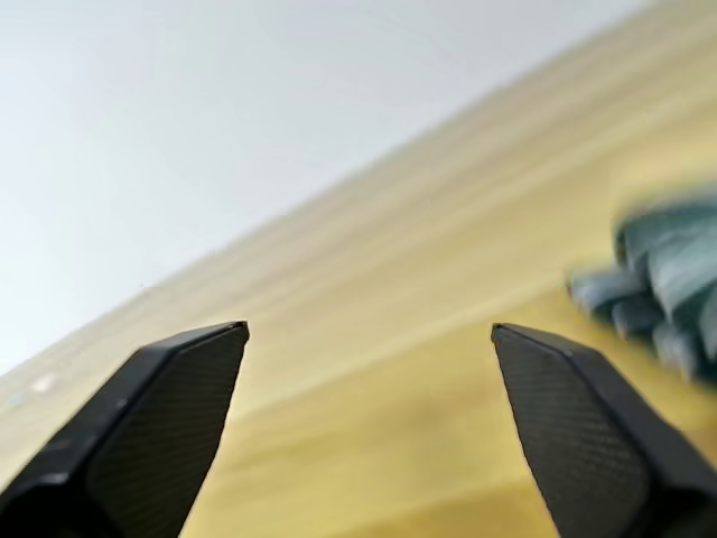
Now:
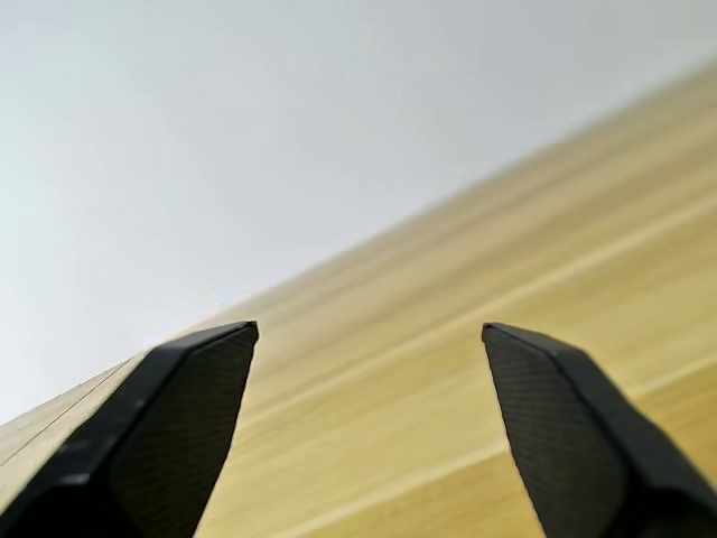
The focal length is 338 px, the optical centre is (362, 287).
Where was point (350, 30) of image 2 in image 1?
out of view
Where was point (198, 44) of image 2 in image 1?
out of view
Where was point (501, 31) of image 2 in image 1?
out of view
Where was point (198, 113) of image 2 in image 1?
out of view
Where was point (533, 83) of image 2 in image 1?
out of view
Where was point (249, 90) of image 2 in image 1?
out of view
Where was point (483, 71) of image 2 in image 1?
out of view
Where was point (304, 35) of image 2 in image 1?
out of view
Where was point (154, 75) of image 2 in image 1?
out of view
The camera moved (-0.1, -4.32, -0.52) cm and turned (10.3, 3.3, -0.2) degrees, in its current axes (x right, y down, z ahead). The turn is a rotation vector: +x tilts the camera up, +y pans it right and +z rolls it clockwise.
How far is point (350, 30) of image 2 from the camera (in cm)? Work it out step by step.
In image 1: out of view, so can't triangulate
Depth by eye ≈ 45.2 cm
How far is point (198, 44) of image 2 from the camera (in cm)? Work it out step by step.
In image 1: out of view, so can't triangulate
Depth by eye ≈ 46.1 cm
